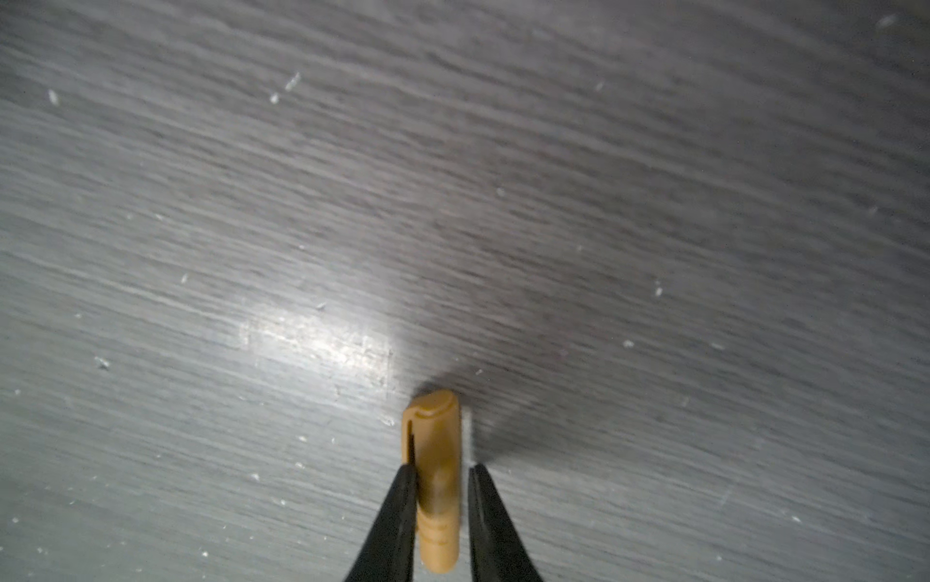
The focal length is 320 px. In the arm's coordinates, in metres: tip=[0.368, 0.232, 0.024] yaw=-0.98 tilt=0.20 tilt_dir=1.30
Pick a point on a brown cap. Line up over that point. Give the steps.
Brown cap: at (435, 428)
Where the gripper would land: (440, 480)
Offset right in the image ≈ -0.001 m
Offset up in the image ≈ 0.019 m
Image right, in the arm's axes = (cos(yaw), sin(yaw)) = (cos(-0.98), sin(-0.98)) = (0.557, -0.830)
Image up, in the arm's axes = (-sin(yaw), cos(yaw)) = (0.830, 0.557)
Move = offset right · image right + offset up · image up = -0.001 · (0.557, -0.830) + 0.019 · (0.830, 0.557) = (0.015, 0.011) m
New position = tip + move = (0.368, 0.232) + (0.015, 0.011) = (0.383, 0.243) m
Length of the move = √(0.015² + 0.011²) = 0.019 m
Lined up already (within 0.02 m)? 0.019 < 0.02, so yes
